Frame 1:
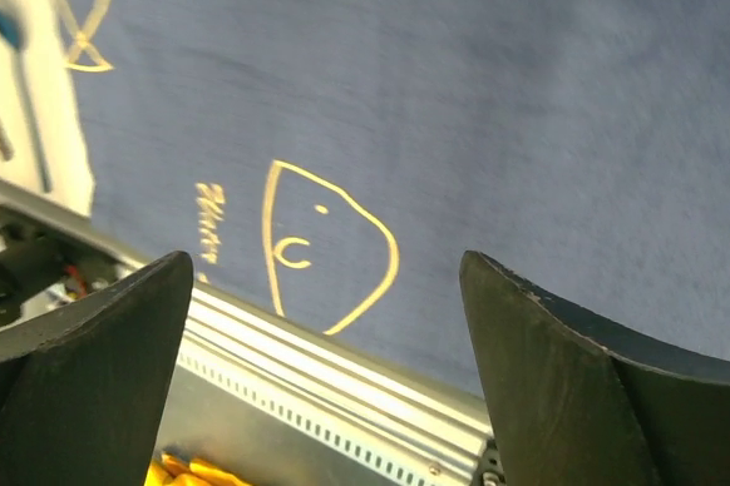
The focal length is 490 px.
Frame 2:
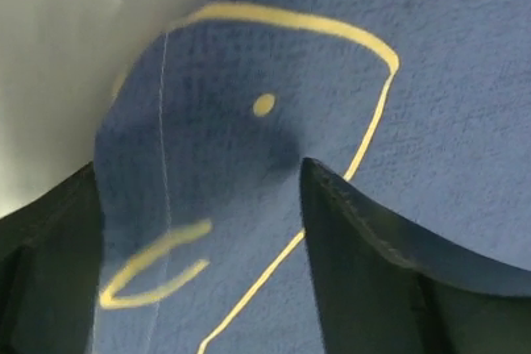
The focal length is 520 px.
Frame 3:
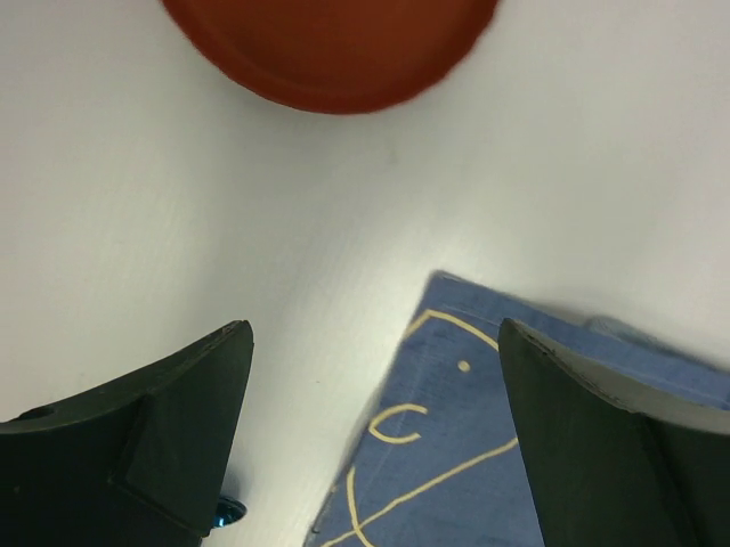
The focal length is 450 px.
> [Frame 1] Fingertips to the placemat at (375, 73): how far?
Straight-line range from the fingertips to the placemat at (375, 73): 0.178 m.
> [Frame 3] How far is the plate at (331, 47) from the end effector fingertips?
The plate at (331, 47) sits 0.154 m from the gripper's fingertips.
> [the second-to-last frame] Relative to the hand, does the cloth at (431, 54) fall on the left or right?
The cloth at (431, 54) is positioned to the gripper's right.
